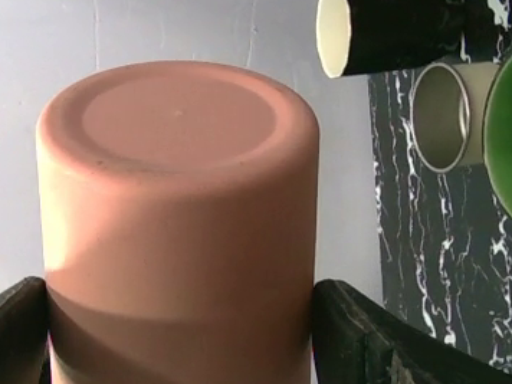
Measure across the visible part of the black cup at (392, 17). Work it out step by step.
Real size ≈ 12.7 cm
Opposite edges: (317, 17), (465, 17)
Size in the image = 465 − 317 = 148 px
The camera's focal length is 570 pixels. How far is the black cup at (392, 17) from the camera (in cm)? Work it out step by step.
Depth = focal length × real size ÷ size in the image = 570 × 12.7 ÷ 148 = 48.9 cm
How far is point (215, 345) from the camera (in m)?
0.123
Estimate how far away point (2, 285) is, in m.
0.718
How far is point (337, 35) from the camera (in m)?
0.486
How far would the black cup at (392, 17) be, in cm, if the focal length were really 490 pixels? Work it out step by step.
Depth = focal length × real size ÷ size in the image = 490 × 12.7 ÷ 148 = 42.0 cm
